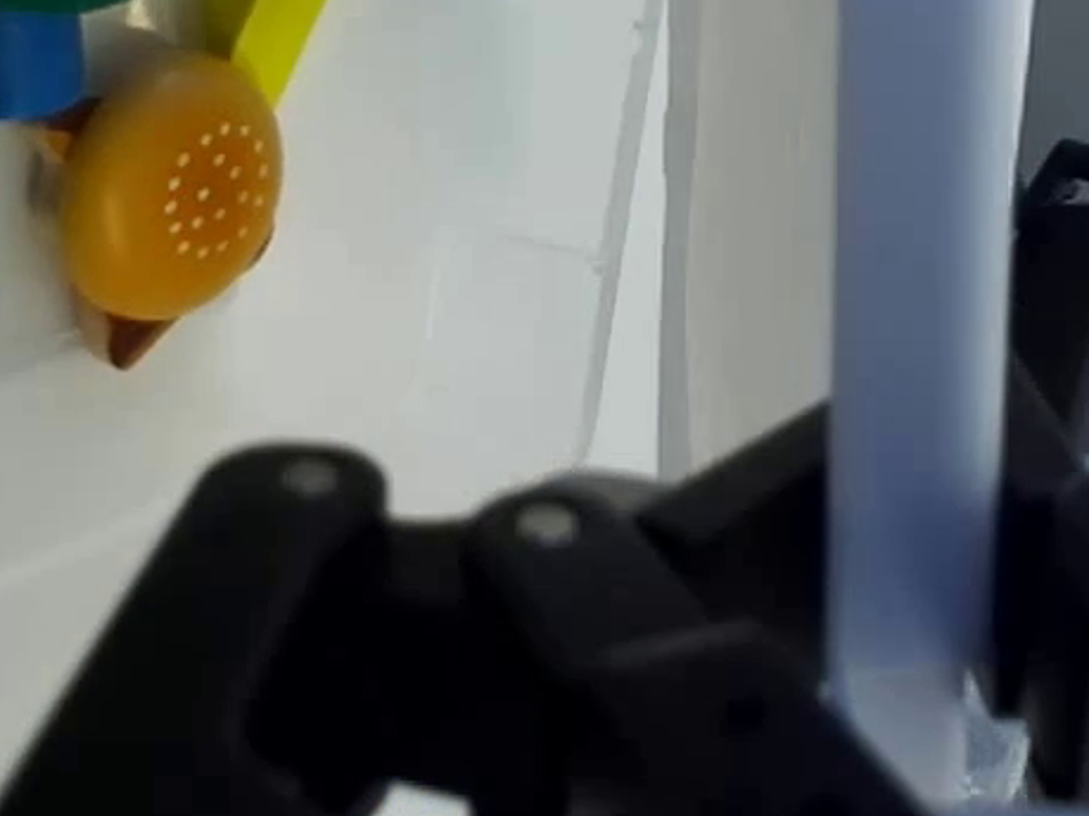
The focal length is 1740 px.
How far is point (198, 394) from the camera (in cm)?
53.0
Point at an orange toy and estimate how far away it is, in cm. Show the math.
Pixel: (164, 150)
Opposite edges: (62, 263), (275, 126)
Apparent size = √((275 - 62)² + (263 - 126)²) = 253 px
Actual size ≈ 6.9 cm
Distance from the camera = focal length · actual size / apparent size = 1740 · 6.9 / 253 = 47.5 cm
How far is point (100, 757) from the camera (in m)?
0.098
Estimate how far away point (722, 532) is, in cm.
13.4
